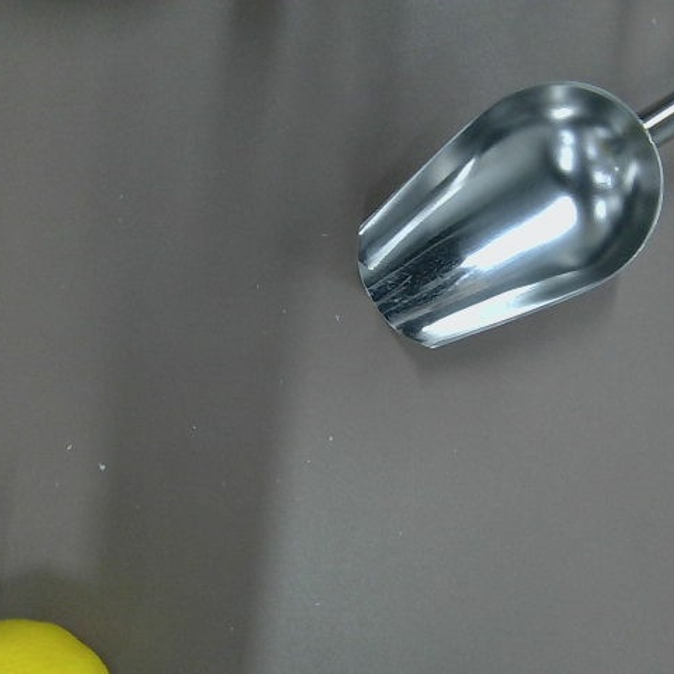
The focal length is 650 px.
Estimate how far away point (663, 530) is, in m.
0.342
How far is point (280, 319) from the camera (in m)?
0.336
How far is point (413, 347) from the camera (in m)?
0.338
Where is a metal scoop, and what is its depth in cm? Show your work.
Position in the image: (538, 202)
Edges: (545, 84), (655, 221)
Size in the image = sqrt((655 - 545)**2 + (221 - 84)**2) = 176 px
Real size ~ 8.0 cm
Depth = focal length * real size / size in the image = 650 * 8.0 / 176 = 29.5 cm
